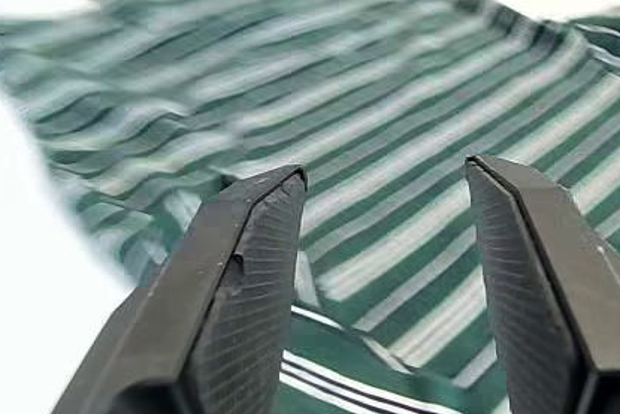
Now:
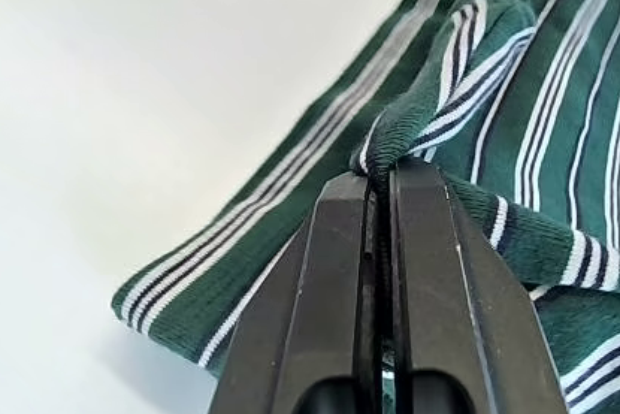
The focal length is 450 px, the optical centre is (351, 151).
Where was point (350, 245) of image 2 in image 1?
on the gripper
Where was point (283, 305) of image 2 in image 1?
on the gripper
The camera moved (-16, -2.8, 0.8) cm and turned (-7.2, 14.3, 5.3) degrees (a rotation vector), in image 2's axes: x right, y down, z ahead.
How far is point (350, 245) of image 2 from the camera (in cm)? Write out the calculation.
Match in image 1: it moves with the camera, so can't triangulate
Estimated depth ≈ 6.8 cm
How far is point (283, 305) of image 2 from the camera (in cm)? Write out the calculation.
Match in image 1: it moves with the camera, so can't triangulate
Estimated depth ≈ 6.1 cm
